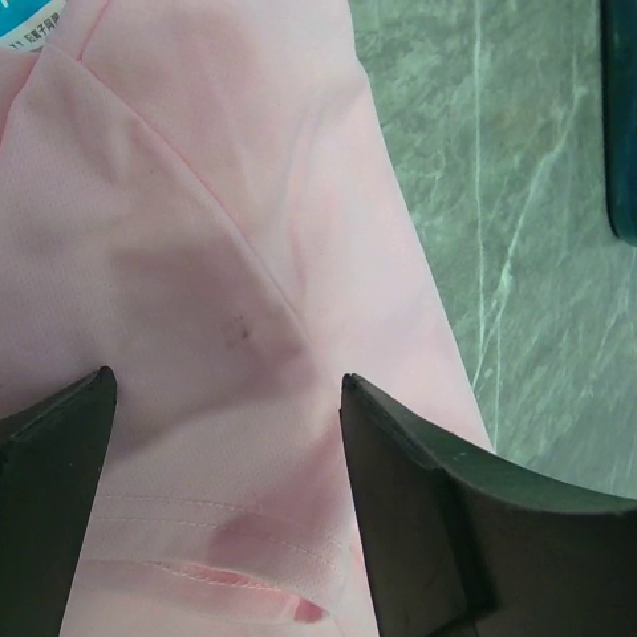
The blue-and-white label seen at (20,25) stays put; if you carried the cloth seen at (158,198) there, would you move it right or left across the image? left
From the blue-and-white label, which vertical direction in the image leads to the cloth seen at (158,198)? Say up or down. down
